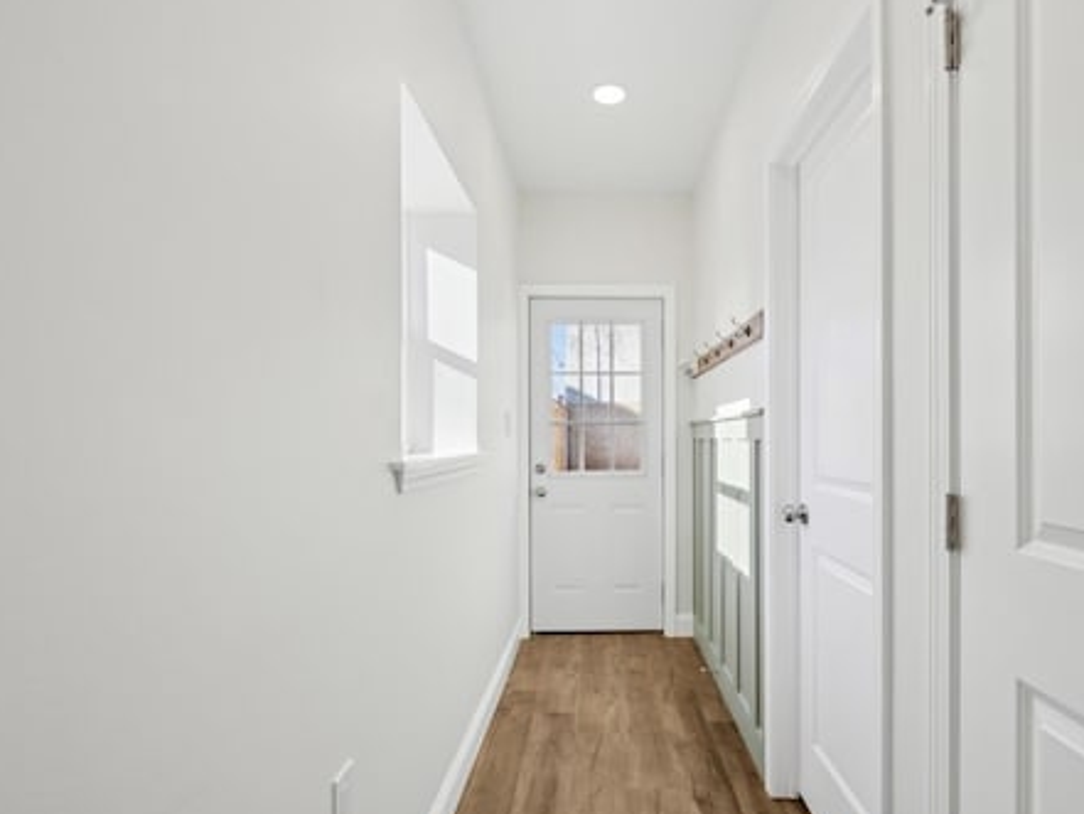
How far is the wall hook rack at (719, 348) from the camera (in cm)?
305.5
